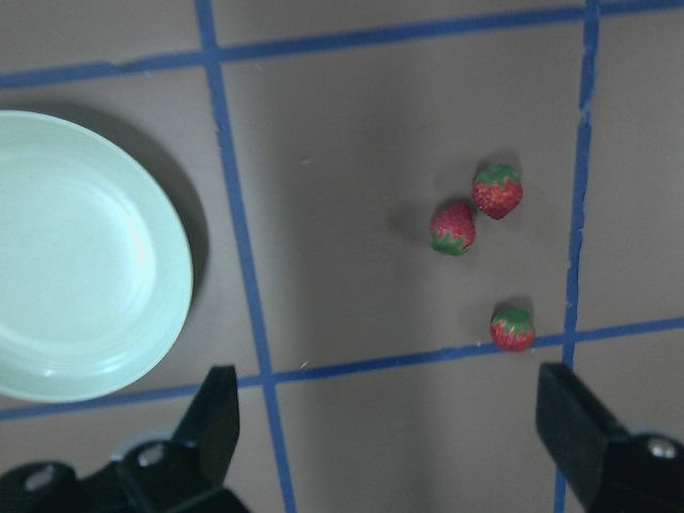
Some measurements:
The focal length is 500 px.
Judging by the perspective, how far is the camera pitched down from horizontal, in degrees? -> 69 degrees
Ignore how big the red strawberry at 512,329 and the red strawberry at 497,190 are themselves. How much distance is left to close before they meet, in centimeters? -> 8 centimeters
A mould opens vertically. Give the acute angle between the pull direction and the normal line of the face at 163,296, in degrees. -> 24 degrees
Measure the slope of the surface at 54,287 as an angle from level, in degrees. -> 1 degree
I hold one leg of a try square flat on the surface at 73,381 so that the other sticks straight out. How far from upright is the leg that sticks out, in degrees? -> 39 degrees
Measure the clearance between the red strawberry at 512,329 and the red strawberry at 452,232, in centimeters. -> 6 centimeters
